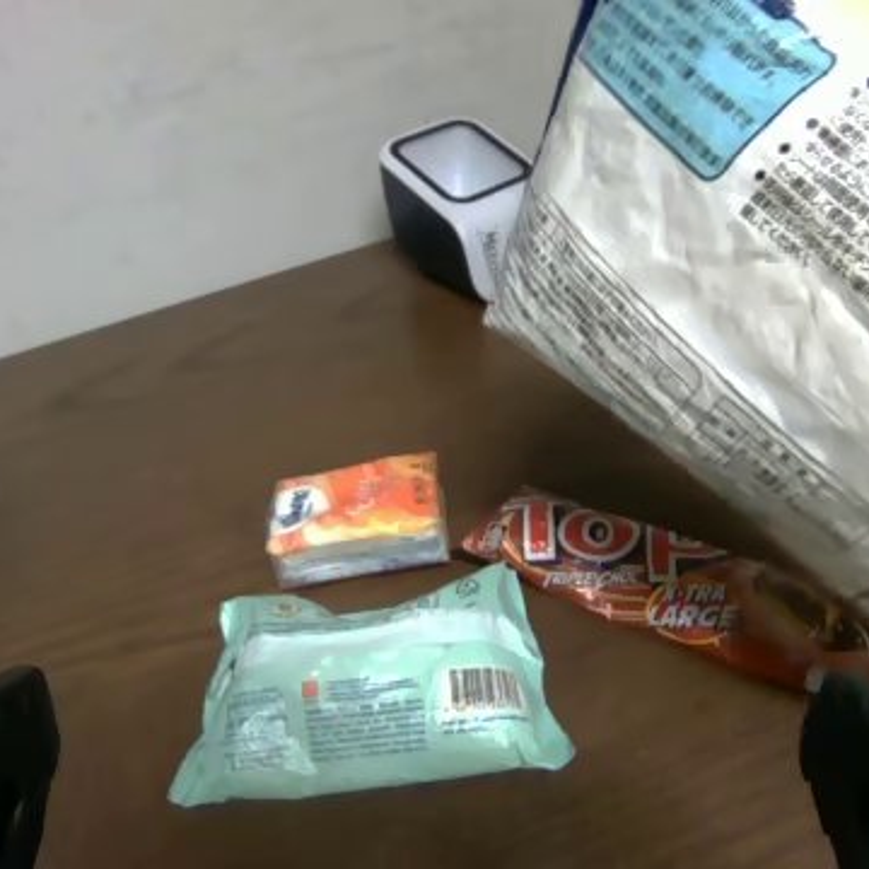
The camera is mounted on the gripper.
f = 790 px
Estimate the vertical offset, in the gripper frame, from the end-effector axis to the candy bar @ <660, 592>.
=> down by 11.0cm
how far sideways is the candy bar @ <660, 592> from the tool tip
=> right by 8.9cm
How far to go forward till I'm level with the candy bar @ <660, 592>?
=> 16.7cm
